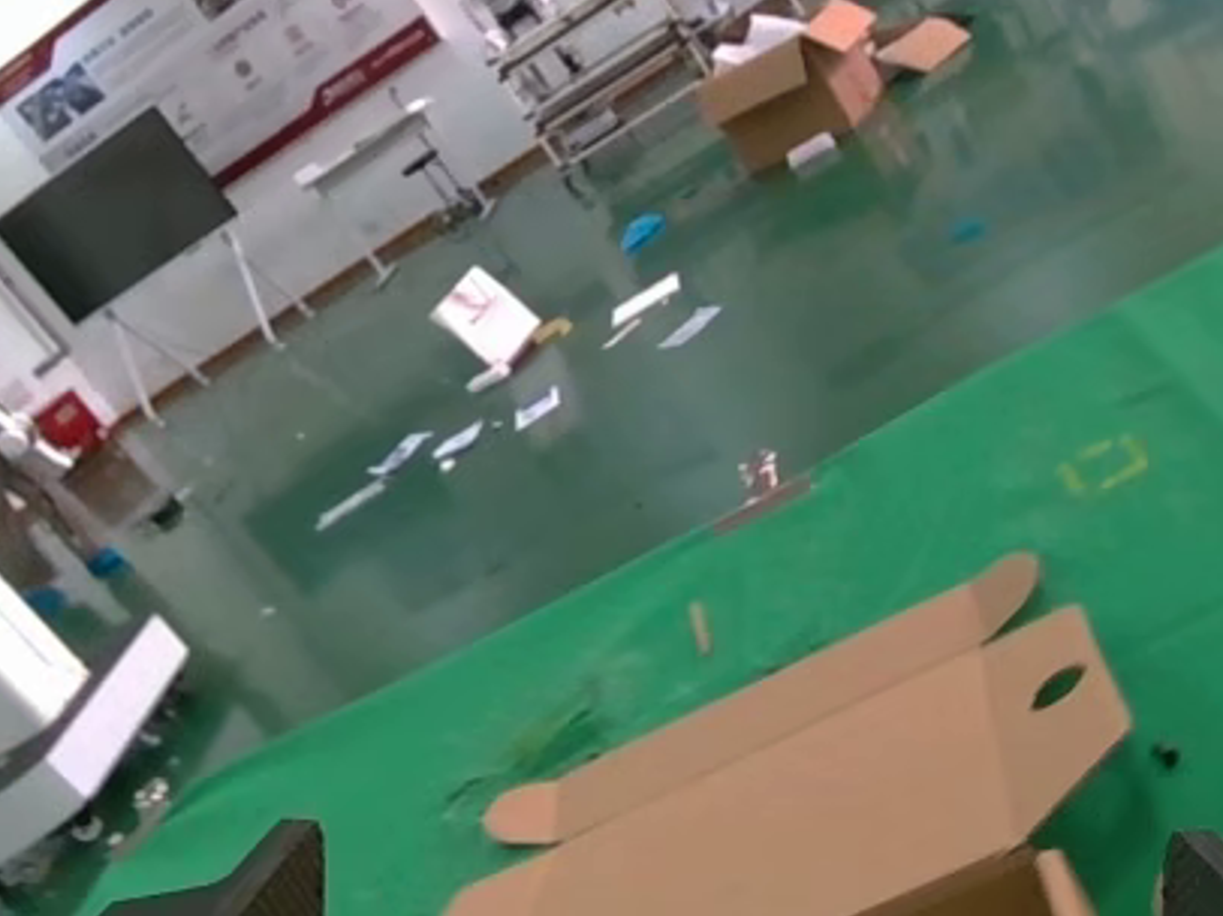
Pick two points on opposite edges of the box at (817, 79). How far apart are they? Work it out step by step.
Real span ~ 63.4 cm
Edge pixels: (727, 136), (870, 47)
Span in pixels = sqrt((870 - 727)**2 + (136 - 47)**2) = 168 px
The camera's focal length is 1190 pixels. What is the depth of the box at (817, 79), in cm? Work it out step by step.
Depth = focal length * real span / span in pixels = 1190 * 63.4 / 168 = 449.1 cm
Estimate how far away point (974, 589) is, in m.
0.56
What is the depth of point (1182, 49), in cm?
344.6
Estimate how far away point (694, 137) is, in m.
6.09
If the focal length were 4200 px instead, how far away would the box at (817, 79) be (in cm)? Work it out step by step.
Depth = focal length * real span / span in pixels = 4200 * 63.4 / 168 = 1585.0 cm
